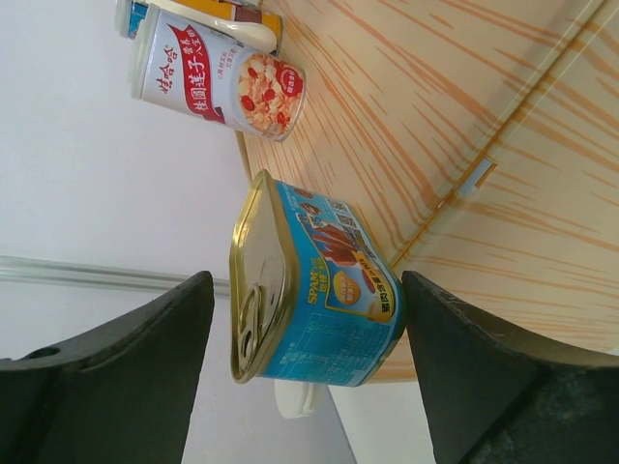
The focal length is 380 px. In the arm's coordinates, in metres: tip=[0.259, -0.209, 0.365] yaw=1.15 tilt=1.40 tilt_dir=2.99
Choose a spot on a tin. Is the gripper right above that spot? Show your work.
Tin: at (316, 304)
Where the gripper would land: (525, 312)
Gap right in the image ≈ 0.014 m, ignoring height (the point only appears left of the landing spot because of the viewpoint)
Gap up in the image ≈ -0.014 m, ignoring height (the point only appears above the landing spot because of the viewpoint)
Image right, in the arm's axes = (cos(yaw), sin(yaw)) = (cos(1.15), sin(1.15)) = (0.408, 0.913)
Image up, in the arm's axes = (-sin(yaw), cos(yaw)) = (-0.913, 0.408)
Move = gap right × image right + gap up × image up = 0.014 × (0.408, 0.913) + (-0.014) × (-0.913, 0.408) = (0.018, 0.007) m
Goal = tip + move = (0.259, -0.209) + (0.018, 0.007) = (0.277, -0.202) m
Distance to move = √(0.018² + 0.007²) = 0.019 m
Lined up (within 0.02 m)? 0.019 < 0.02, so yes
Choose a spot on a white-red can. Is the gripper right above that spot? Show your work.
White-red can: at (191, 70)
Where the gripper would land: (525, 312)
Gap right in the image ≈ -0.089 m
Gap up in the image ≈ 0.162 m
Image right, in the arm's axes = (cos(yaw), sin(yaw)) = (cos(1.15), sin(1.15)) = (0.408, 0.913)
Image up, in the arm's axes = (-sin(yaw), cos(yaw)) = (-0.913, 0.408)
Move = gap right × image right + gap up × image up = -0.089 × (0.408, 0.913) + 0.162 × (-0.913, 0.408) = (-0.184, -0.015) m
Goal = tip + move = (0.259, -0.209) + (-0.184, -0.015) = (0.075, -0.224) m
Distance to move = √((-0.184)² + (-0.015)²) = 0.185 m
Lined up (within 0.02 m)? 0.185 ≥ 0.02, so no
